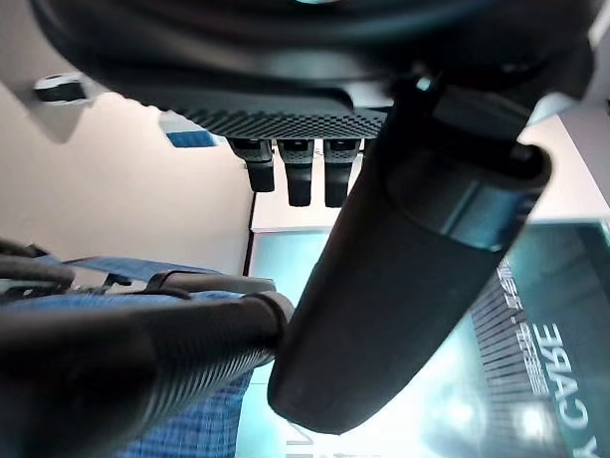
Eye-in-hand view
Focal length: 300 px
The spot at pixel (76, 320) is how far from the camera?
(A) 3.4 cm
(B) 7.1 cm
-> B
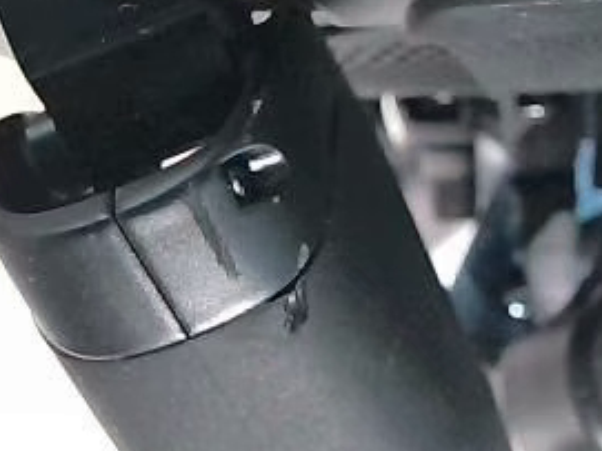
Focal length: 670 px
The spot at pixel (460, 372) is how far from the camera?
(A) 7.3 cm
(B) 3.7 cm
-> A
